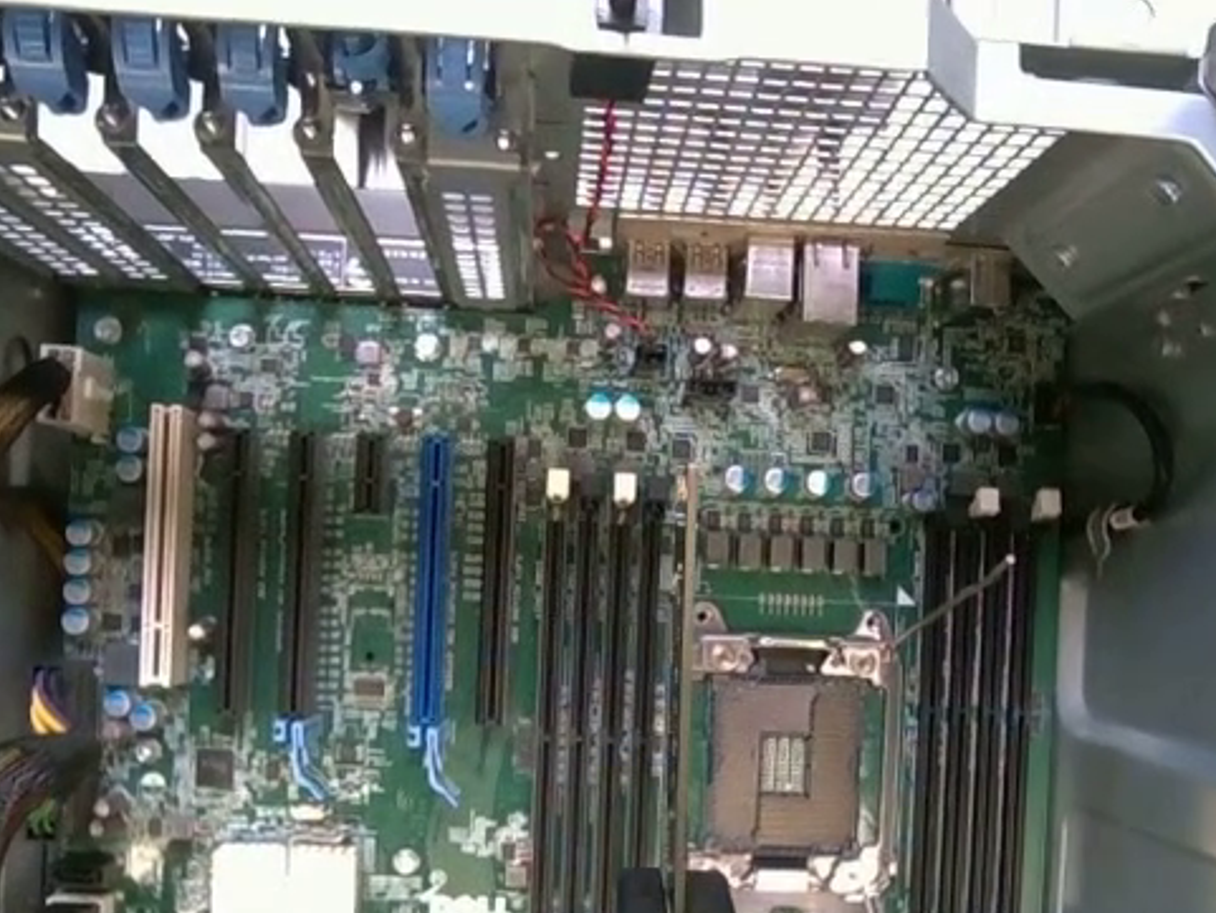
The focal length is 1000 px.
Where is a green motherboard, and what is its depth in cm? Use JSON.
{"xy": [408, 747], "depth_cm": 31.9}
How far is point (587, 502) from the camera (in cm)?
31.6
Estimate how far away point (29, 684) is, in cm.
30.7
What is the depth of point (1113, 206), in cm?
23.1
